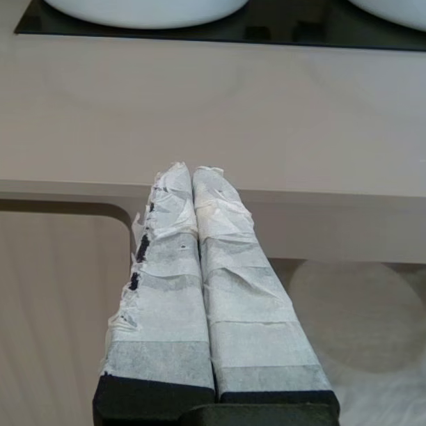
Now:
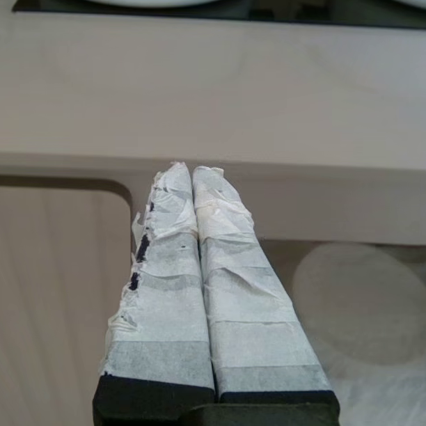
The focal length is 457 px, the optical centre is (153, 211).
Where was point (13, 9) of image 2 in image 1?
[15, 31]
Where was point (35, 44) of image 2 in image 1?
[36, 68]
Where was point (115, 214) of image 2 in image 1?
[114, 236]
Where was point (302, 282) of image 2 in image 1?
[297, 290]
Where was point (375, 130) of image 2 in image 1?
[365, 156]
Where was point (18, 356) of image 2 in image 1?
[20, 367]
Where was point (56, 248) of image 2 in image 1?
[57, 267]
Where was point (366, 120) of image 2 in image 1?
[356, 146]
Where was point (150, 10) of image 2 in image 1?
[149, 31]
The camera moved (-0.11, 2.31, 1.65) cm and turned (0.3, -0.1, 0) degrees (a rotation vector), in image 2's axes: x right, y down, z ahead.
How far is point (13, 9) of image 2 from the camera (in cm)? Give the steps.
Same point in image 1: (15, 31)
Lens distortion: small
With the camera's turn undone = (15, 31) rotated by (-0.3, 0.1, 0) degrees = (16, 34)
Parallax in y = 34 − 9 = 25 px
Pixels from centre = 34 − 211 = -177 px
Depth = (focal length × move down − pixels from centre × move ahead) / parallax = (457 × 2.31 − (-177) × 1.65) / 25 = (1055.67 − (-292.05)) / 25 = 1347.72 / 25 = 53.9 cm
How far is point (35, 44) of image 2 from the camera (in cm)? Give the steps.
Same point in image 1: (36, 68)
Lens distortion: small
With the camera's turn undone = (36, 68) rotated by (-0.3, 0.1, 0) degrees = (37, 71)
Parallax in y = 71 − 44 = 27 px
Pixels from centre = 71 − 211 = -140 px
Depth = (focal length × move down − pixels from centre × move ahead) / parallax = (457 × 2.31 − (-140) × 1.65) / 27 = (1055.67 − (-231)) / 27 = 1286.67 / 27 = 47.7 cm
